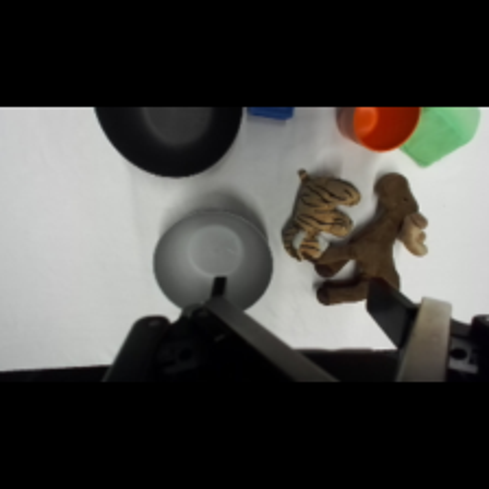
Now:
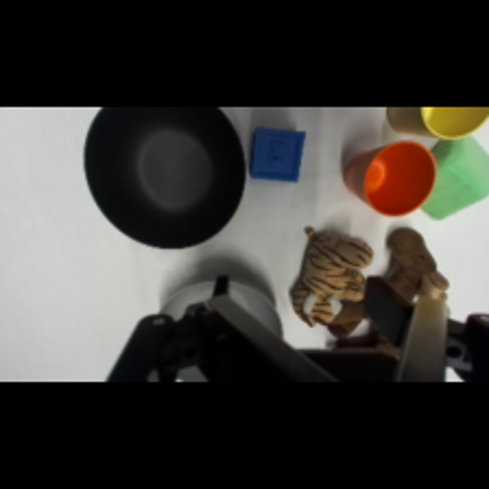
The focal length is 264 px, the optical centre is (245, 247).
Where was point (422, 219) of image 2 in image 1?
[409, 165]
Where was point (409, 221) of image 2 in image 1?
[397, 167]
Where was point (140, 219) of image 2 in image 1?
[143, 151]
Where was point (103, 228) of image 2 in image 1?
[108, 161]
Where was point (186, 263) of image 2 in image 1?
[185, 200]
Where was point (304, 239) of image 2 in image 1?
[297, 181]
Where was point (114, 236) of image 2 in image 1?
[118, 170]
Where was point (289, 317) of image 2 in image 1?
[279, 254]
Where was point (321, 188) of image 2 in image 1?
[316, 131]
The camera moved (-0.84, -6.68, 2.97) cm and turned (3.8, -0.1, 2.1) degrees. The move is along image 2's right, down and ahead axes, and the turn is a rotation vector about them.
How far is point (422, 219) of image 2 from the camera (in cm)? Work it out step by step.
Match in image 1: (409, 165)
Lens distortion: small
Without the rotation = (409, 165) rotated by (-3.8, 0.1, -2.1) degrees = (404, 178)
Parallax in y = 178 − 219 = -41 px
Pixels from centre = 178 − 247 = -69 px
Depth = (focal length × move down − pixels from centre × move ahead) / parallax = (264 × (-6.68) − (-69) × 2.97) / (-41) = (-1763.52 − (-204.93)) / (-41) = -1558.59 / (-41) = 38.0 cm
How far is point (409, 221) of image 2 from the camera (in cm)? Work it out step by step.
Match in image 1: (397, 167)
Lens distortion: small
Without the rotation = (397, 167) rotated by (-3.8, 0.1, -2.1) degrees = (392, 180)
Parallax in y = 180 − 221 = -41 px
Pixels from centre = 180 − 247 = -67 px
Depth = (focal length × move down − pixels from centre × move ahead) / parallax = (264 × (-6.68) − (-67) × 2.97) / (-41) = (-1763.52 − (-198.99)) / (-41) = -1564.53 / (-41) = 38.2 cm
